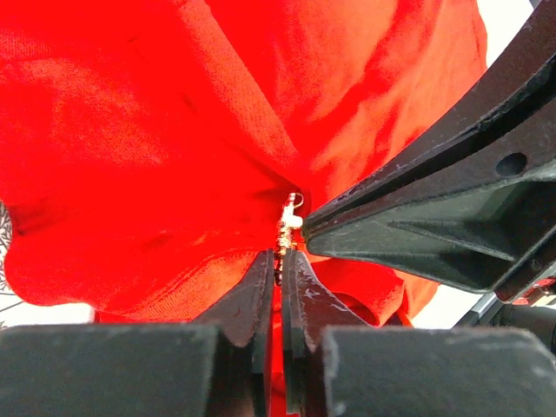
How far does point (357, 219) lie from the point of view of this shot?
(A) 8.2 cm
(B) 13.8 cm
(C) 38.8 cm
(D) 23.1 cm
(B)
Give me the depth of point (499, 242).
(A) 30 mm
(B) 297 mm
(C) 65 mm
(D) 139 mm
(D)
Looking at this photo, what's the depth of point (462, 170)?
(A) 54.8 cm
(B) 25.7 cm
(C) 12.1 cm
(C)
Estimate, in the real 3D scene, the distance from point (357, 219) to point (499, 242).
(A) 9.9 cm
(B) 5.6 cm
(B)
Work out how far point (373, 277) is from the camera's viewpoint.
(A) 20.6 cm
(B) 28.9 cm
(A)
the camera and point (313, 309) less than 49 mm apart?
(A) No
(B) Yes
(A)
